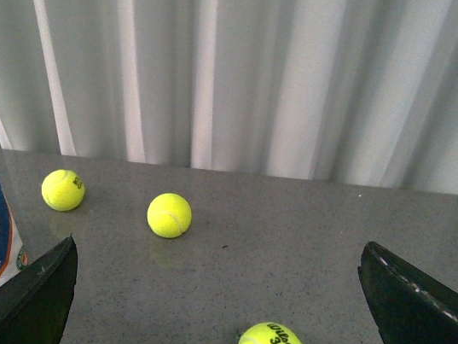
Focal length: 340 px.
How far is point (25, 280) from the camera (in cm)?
7.9
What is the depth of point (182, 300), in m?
0.426
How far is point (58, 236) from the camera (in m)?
0.528
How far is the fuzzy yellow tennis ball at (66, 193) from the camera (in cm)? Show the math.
Physical span ≈ 7.1 cm
Opposite edges: (48, 175), (78, 205)
Span in the image = sqrt((78 - 48)^2 + (205 - 175)^2) = 42 px
Distance from the camera = focal length * physical span / span in the image = 340 * 7.1 / 42 = 57.5 cm
